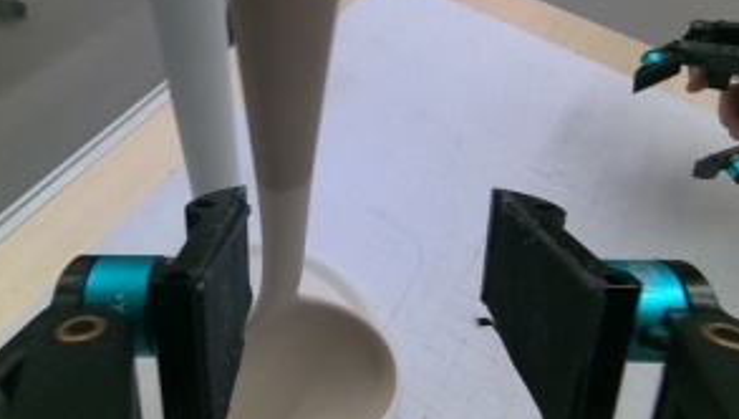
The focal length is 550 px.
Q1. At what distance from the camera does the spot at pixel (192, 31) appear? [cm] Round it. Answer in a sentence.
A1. The camera is separated from the spot at pixel (192, 31) by 13 cm.

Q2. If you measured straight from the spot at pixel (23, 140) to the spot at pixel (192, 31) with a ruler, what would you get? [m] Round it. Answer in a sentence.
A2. The distance of the spot at pixel (23, 140) from the spot at pixel (192, 31) is about 1.34 m.

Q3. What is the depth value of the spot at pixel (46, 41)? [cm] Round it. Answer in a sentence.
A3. The camera sees the spot at pixel (46, 41) at a depth of 140 cm.

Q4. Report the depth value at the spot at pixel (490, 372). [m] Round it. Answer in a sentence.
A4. The spot at pixel (490, 372) appears at a camera distance of 0.42 m.

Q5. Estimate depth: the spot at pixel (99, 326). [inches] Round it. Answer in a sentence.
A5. The estimated depth of the spot at pixel (99, 326) from the camera is 3 in.

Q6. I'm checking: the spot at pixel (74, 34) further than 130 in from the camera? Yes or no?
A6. No

